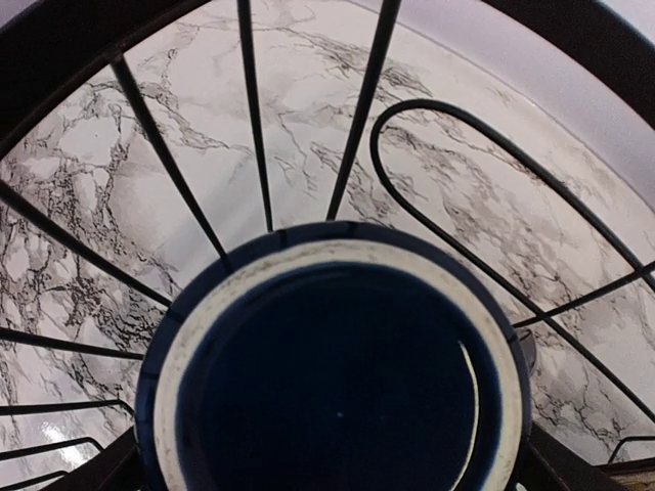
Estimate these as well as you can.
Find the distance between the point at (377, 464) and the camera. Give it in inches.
2.5
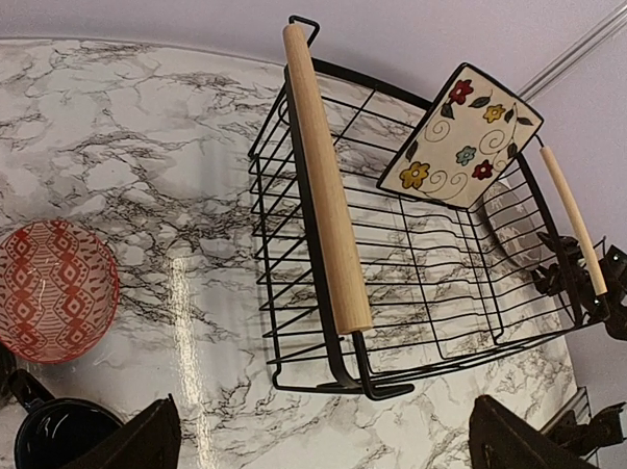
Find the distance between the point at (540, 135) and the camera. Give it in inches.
29.2
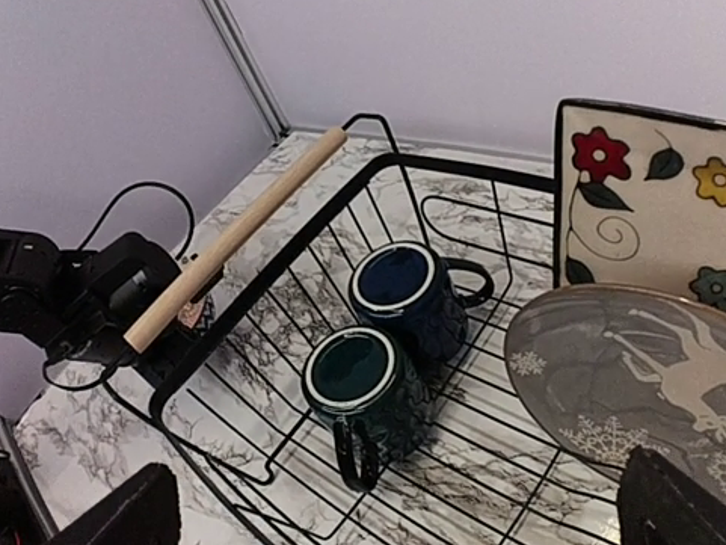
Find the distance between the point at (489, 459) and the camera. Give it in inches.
15.7
